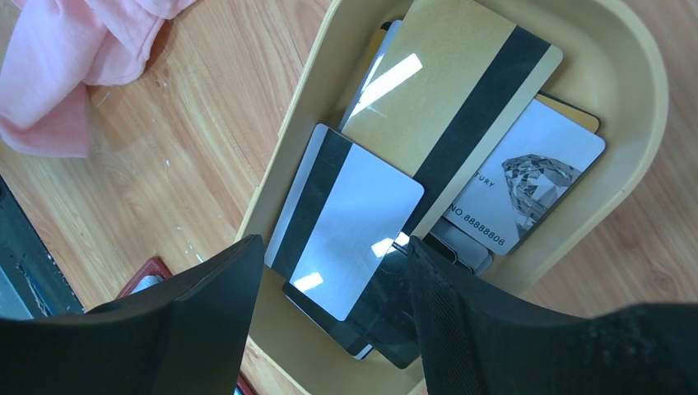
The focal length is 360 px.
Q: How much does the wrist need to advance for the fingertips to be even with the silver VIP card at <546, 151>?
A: Estimated 0.4 inches.
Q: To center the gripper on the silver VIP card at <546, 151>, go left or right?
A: My answer: right.
